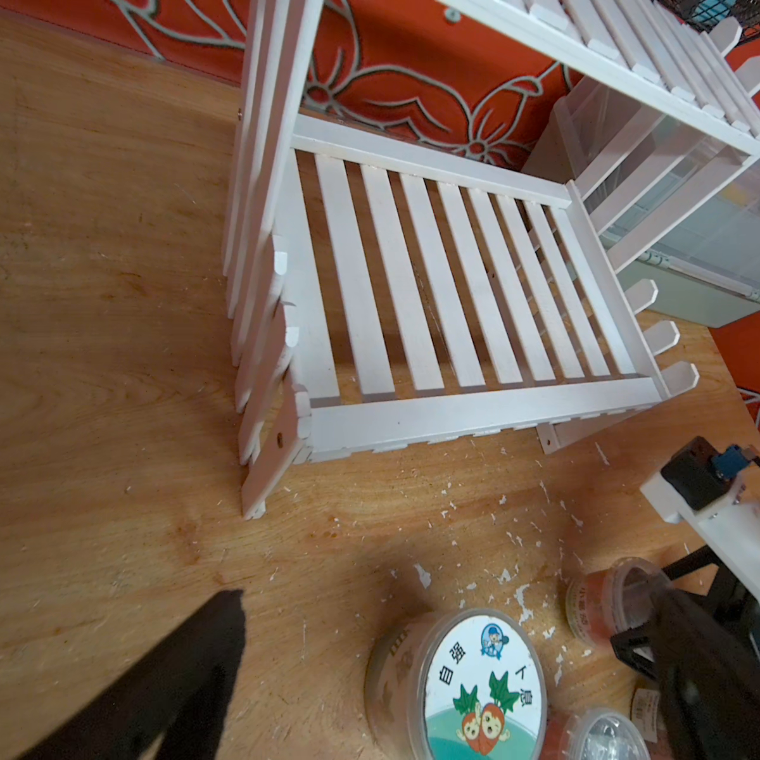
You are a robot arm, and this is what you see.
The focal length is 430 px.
side offset from the jaws to the tub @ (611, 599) - 13.5 cm to the right
